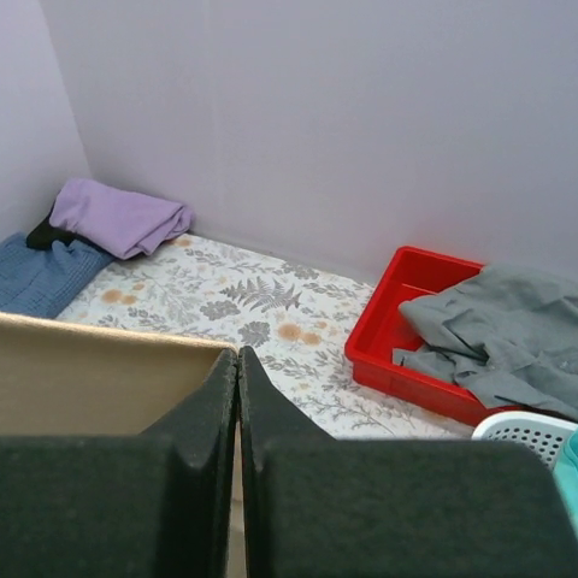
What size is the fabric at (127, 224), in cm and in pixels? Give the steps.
Physical span ≈ 26.4 cm
Endpoints: (54, 205), (173, 237)
Span in the image = √((173 − 54)² + (237 − 205)²) = 123 px
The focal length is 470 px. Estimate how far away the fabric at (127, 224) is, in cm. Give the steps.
Distance from the camera = focal length × physical span ÷ span in the image = 470 × 26.4 ÷ 123 = 100.9 cm
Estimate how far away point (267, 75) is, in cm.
79.8
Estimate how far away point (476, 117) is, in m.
0.678
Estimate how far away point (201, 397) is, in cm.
10.0
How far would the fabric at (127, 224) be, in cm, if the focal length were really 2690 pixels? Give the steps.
Distance from the camera = focal length × physical span ÷ span in the image = 2690 × 26.4 ÷ 123 = 577.4 cm
